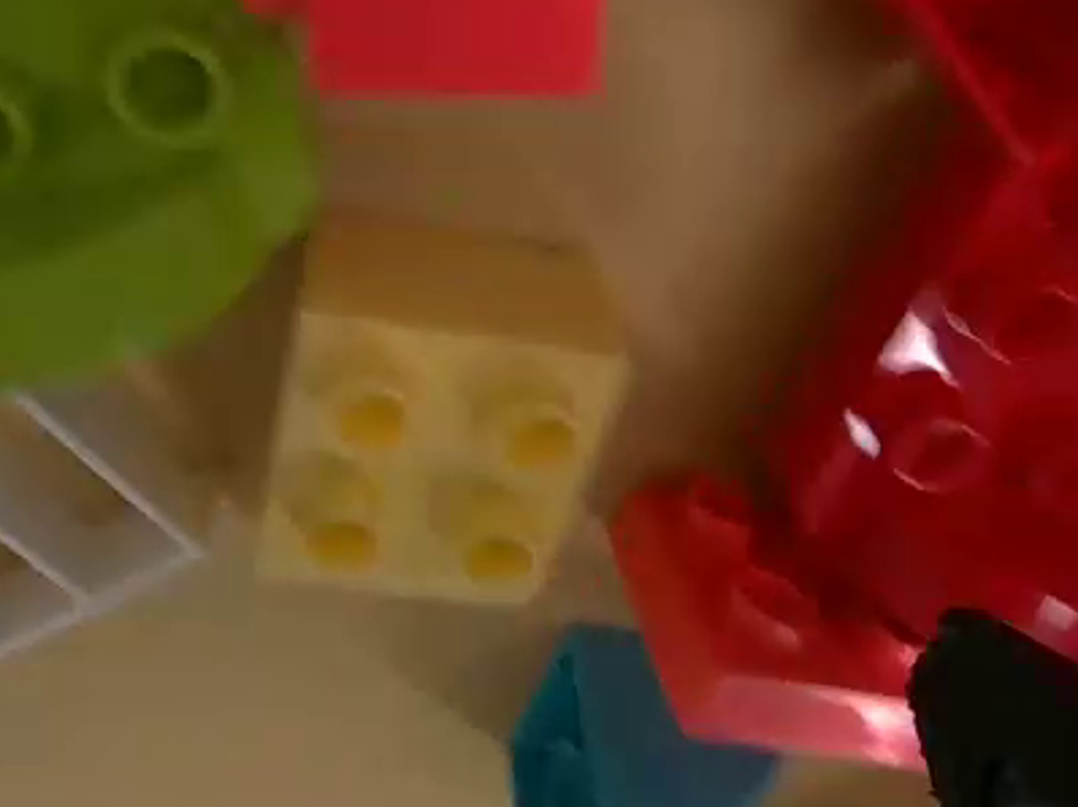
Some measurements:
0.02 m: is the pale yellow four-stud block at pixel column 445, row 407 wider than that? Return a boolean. true
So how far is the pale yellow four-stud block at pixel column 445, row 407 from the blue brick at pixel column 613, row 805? Somewhere around 6.6 cm.
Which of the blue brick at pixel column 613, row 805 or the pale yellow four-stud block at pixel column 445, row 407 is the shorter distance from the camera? The nearer one is the pale yellow four-stud block.
